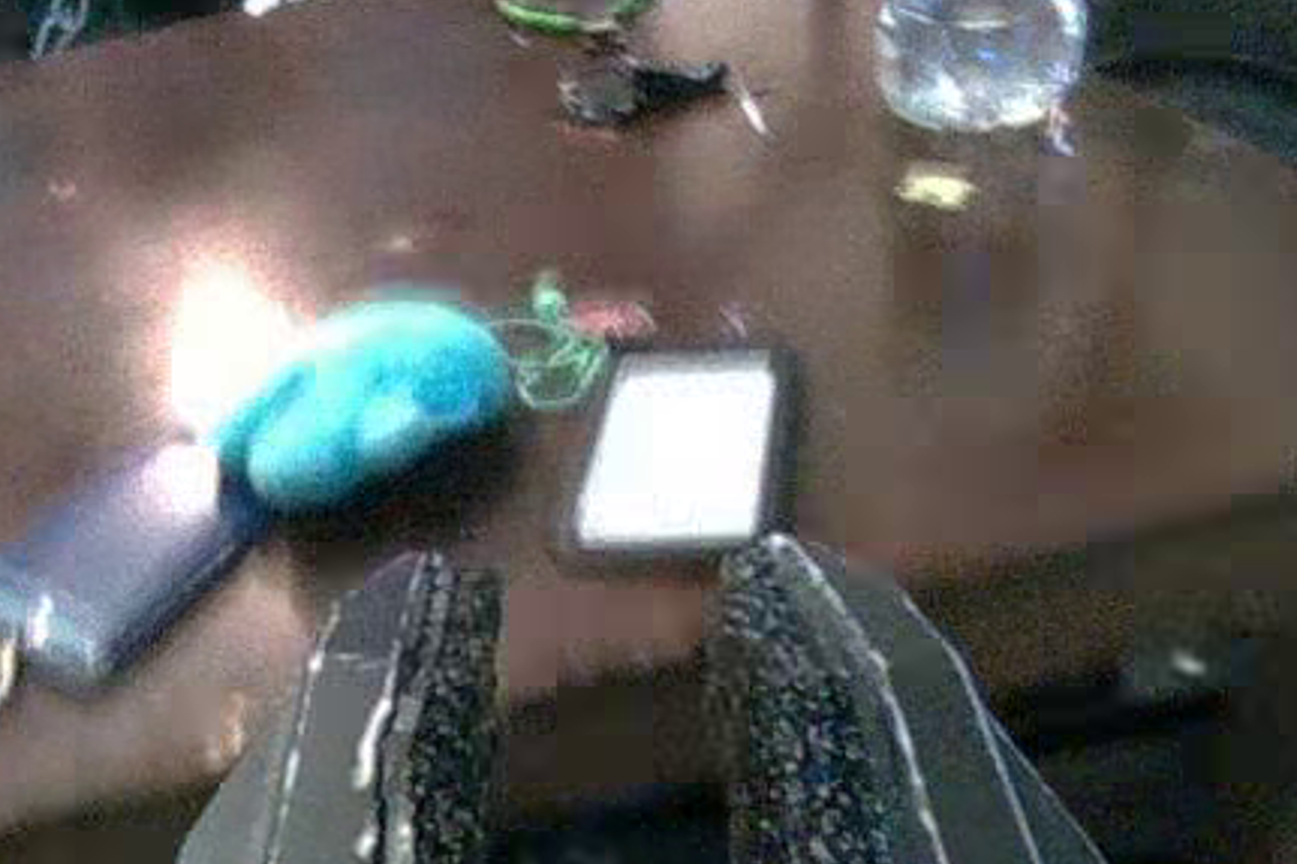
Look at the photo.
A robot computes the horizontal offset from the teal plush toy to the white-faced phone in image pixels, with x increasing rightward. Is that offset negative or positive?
positive
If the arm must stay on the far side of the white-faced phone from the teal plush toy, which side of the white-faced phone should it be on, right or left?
right
